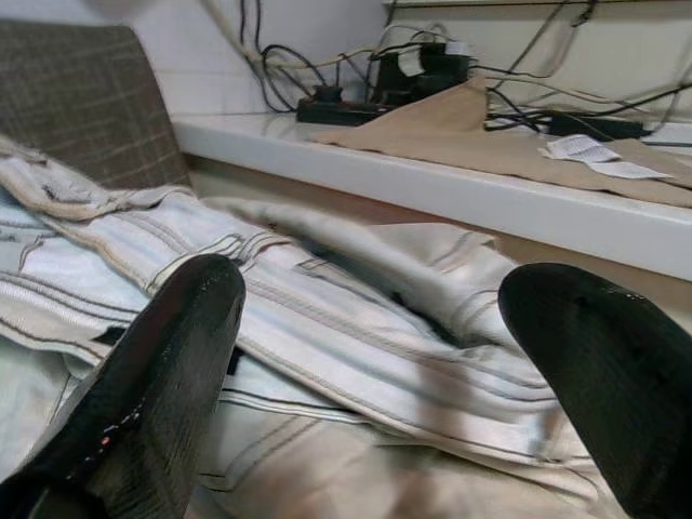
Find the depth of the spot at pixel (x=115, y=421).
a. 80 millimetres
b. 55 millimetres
b
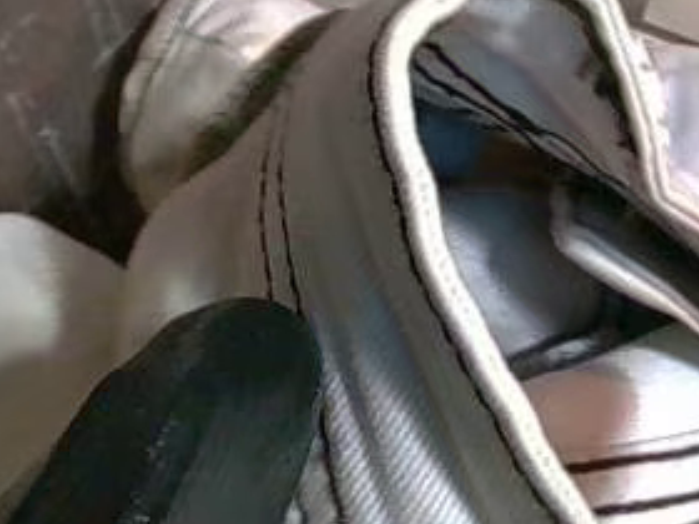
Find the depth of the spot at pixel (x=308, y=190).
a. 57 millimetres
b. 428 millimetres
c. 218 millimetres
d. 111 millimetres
d
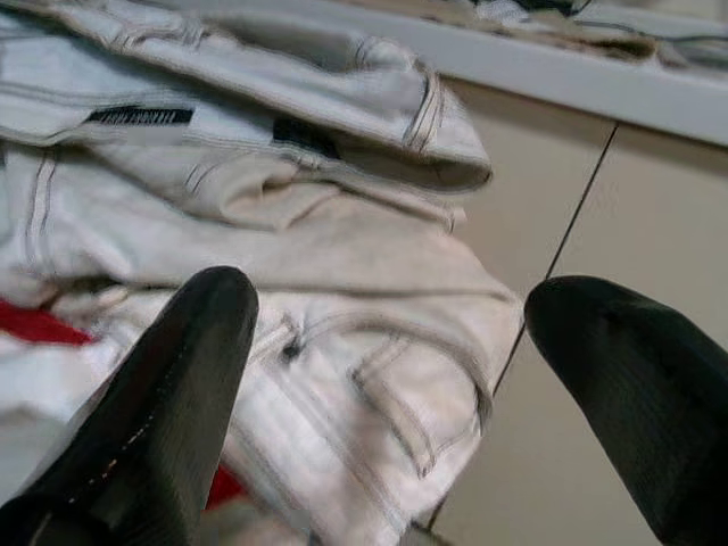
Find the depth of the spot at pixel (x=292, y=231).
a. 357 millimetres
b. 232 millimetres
b
